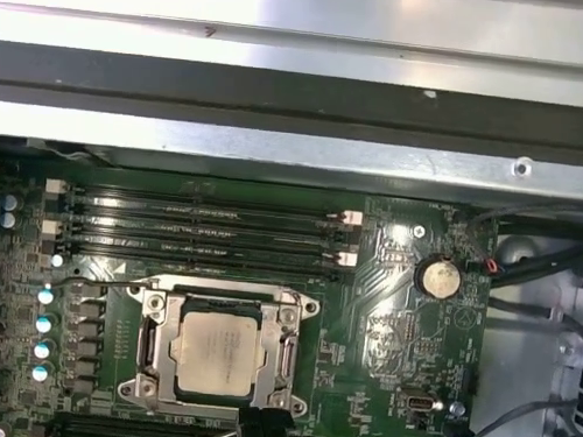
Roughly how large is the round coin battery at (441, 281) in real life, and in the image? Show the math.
Real size ≈ 2.5 cm
Opposite edges: (420, 261), (454, 294)
Apparent size = √((454 − 420)² + (294 − 261)²) = 47 px
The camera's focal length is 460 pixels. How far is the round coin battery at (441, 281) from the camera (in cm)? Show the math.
Depth = focal length × real size ÷ apparent size = 460 × 2.5 ÷ 47 = 24.5 cm
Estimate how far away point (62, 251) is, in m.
0.236
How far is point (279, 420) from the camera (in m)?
0.148
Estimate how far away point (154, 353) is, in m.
0.246
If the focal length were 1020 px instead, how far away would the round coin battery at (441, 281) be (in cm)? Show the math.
Depth = focal length × real size ÷ apparent size = 1020 × 2.5 ÷ 47 = 54.3 cm
